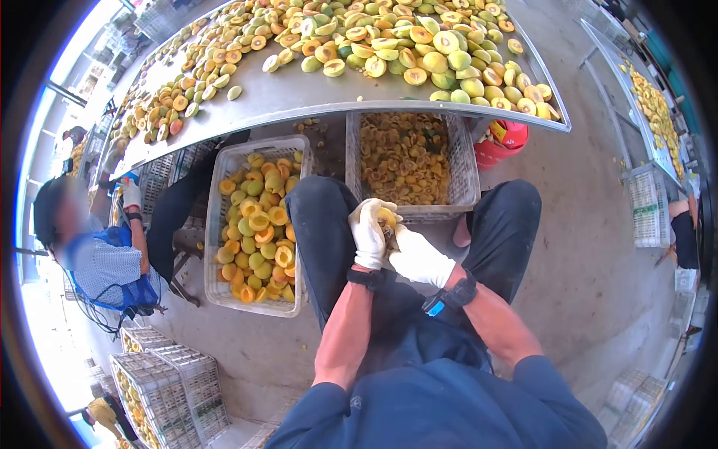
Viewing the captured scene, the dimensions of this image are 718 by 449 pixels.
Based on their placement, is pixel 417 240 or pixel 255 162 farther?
pixel 255 162

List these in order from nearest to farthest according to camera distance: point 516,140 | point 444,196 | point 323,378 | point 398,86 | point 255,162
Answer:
1. point 323,378
2. point 398,86
3. point 516,140
4. point 255,162
5. point 444,196

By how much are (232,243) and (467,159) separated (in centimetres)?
76.0

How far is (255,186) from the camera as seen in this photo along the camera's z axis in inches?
25.53

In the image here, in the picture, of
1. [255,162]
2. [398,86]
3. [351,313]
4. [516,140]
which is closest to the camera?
[351,313]

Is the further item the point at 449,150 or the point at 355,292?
the point at 449,150

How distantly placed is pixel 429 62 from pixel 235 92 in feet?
1.812

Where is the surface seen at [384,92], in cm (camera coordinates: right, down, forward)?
(4.5, -33.6, 48.2)

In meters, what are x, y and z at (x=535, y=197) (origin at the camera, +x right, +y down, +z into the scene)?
(0.316, -0.064, 0.340)

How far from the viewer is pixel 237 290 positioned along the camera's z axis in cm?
63.7

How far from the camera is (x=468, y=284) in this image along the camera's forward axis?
32.6 centimetres

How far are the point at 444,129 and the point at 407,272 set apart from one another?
0.610 meters

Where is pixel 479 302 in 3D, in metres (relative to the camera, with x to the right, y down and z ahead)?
(0.177, 0.111, 0.317)

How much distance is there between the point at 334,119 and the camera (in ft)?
2.908

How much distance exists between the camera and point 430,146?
2.443 ft

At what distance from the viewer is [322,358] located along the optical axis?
1.125 ft

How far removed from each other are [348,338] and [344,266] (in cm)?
12.7

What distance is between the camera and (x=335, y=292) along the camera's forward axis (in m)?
0.399

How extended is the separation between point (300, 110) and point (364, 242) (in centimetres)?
32.7

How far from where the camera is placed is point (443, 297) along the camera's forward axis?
1.145 ft

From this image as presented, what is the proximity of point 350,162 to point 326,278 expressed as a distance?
341 millimetres

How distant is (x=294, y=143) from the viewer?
24.46 inches
